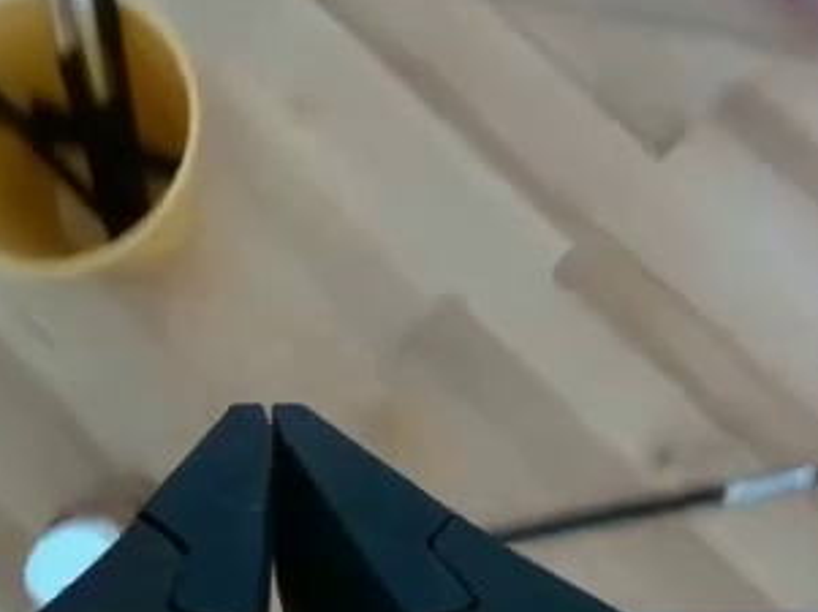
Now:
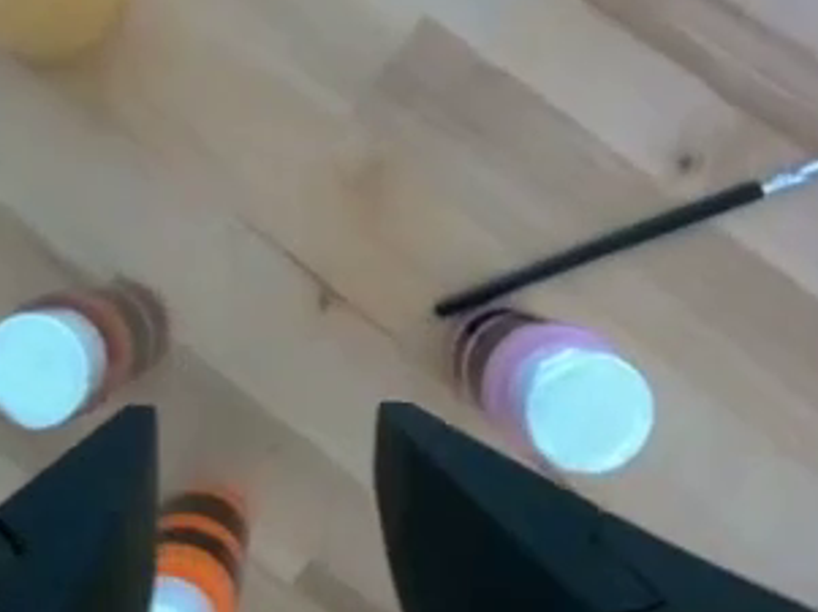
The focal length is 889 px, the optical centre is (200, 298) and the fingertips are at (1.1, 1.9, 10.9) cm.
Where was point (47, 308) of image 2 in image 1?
[86, 515]
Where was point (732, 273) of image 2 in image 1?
[684, 558]
